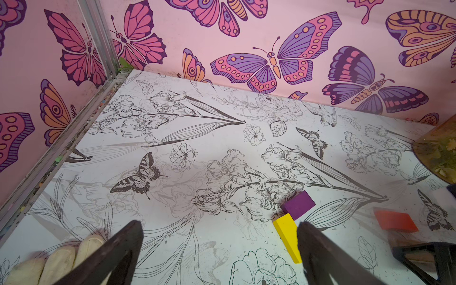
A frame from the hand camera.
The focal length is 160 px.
Operator: Leave the leftmost of the two items and take the other. Which one gets taken, the yellow rectangular block near <285, 226> or the red block near <393, 221>?
[A] the yellow rectangular block
[B] the red block
Robot: [B] the red block
Operator: If the red block near <393, 221> is nudged a bit to the left in the camera view, does the horizontal gap between it and the yellow rectangular block near <285, 226> shrink?
[A] no
[B] yes
Robot: [B] yes
Operator: From the camera's view, which side of the gripper, left or right, is opposite the side the purple block near <301, 203> is on?
[A] left
[B] right
Robot: [A] left
